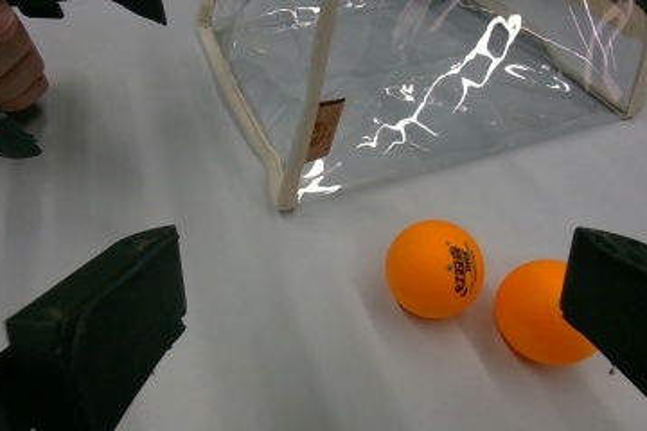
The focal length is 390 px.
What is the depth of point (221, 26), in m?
0.309
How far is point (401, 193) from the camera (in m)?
0.213
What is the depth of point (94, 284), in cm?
6.1
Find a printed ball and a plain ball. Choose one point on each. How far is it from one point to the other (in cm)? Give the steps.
Printed ball: pixel (435, 268), depth ≈ 14.6 cm
Plain ball: pixel (536, 311), depth ≈ 14.2 cm
Offset across the image ≈ 3.9 cm
Depth offset = 14.6 - 14.2 = 0.4 cm
Distance = √(offset across the image² + depth offset²) = √(3.9² + 0.4²) = 3.9 cm
